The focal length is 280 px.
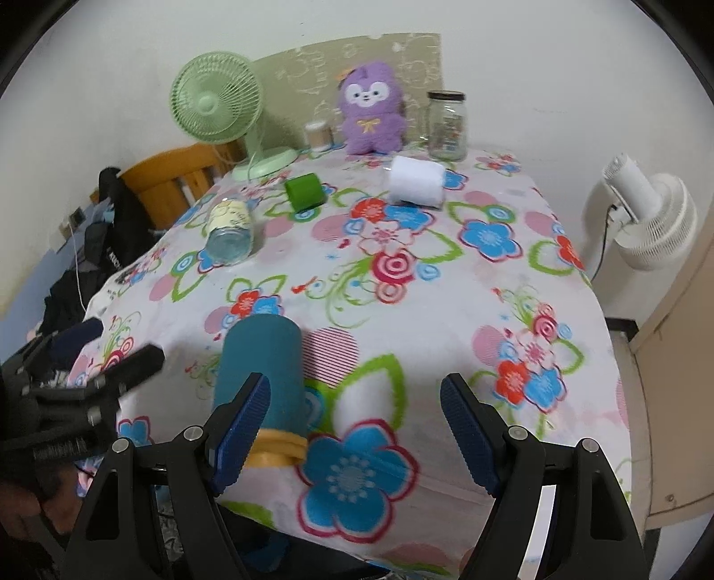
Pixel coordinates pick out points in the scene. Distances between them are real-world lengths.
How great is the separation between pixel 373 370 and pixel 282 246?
21.2 cm

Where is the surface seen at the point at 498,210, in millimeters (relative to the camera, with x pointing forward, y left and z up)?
(332, -201, 133)

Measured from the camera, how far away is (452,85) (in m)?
0.44

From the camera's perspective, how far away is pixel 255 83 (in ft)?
1.20

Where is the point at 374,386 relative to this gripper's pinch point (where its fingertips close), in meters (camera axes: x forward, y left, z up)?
(0.075, -0.014, -0.026)

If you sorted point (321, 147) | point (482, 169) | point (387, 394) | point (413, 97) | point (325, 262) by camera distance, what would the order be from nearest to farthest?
1. point (387, 394)
2. point (325, 262)
3. point (482, 169)
4. point (413, 97)
5. point (321, 147)

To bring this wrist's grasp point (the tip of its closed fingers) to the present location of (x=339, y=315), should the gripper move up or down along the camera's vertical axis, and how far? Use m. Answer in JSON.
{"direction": "up", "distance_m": 0.027}

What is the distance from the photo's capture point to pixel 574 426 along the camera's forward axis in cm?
14.5

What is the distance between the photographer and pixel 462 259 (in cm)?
27.8

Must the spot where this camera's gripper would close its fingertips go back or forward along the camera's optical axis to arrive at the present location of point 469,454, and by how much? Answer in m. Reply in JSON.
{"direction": "back", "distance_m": 0.051}

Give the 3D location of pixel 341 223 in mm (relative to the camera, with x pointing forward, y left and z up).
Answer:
(355, 18, 109)

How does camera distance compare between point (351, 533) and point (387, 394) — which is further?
point (387, 394)

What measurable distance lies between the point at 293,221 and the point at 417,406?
0.30 metres

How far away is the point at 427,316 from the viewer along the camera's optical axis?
23.8 cm

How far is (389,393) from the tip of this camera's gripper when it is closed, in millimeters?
79

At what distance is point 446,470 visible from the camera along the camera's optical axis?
15.3cm

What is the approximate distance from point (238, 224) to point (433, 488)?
0.33 m

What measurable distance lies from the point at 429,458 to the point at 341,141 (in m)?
0.69

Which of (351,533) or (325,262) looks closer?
(351,533)

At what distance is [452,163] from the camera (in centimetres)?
45.4

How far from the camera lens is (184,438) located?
2.62 inches

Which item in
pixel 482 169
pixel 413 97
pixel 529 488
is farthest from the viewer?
pixel 413 97

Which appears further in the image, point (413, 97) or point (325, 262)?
point (413, 97)

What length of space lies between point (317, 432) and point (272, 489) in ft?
0.18

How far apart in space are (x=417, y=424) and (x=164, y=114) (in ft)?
3.33

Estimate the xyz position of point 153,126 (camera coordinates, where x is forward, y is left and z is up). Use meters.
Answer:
(0.579, 0.669, 0.594)

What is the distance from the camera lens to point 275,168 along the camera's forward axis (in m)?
0.55
